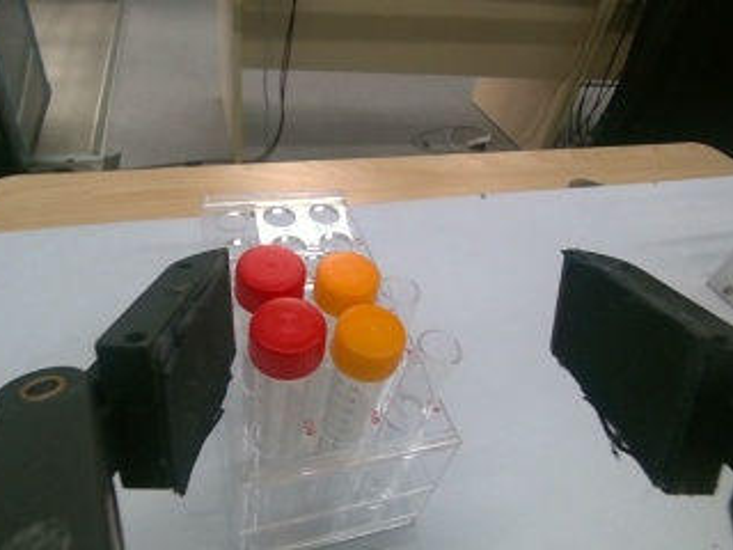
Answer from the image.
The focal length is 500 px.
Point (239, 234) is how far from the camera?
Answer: 24 centimetres
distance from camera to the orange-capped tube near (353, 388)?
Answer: 15 centimetres
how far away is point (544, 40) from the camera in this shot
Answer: 160 centimetres
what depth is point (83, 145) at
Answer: 159 centimetres
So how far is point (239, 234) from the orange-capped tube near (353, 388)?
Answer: 12 centimetres
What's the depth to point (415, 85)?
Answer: 237 centimetres
